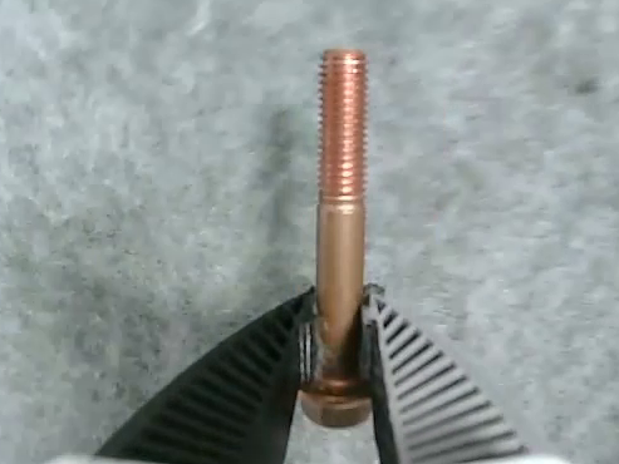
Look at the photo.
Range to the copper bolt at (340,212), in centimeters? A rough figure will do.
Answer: approx. 12 cm
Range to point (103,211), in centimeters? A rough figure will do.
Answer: approx. 17 cm
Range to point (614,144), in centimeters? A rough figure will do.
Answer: approx. 14 cm
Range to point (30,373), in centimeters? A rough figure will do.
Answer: approx. 20 cm
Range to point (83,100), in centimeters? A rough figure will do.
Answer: approx. 16 cm
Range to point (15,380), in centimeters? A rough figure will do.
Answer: approx. 21 cm
